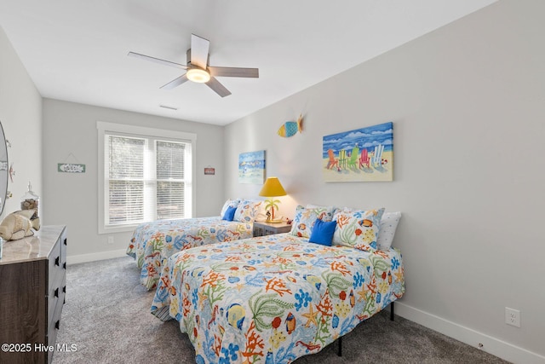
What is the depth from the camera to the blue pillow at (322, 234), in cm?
247.8
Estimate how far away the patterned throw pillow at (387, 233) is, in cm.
239.1
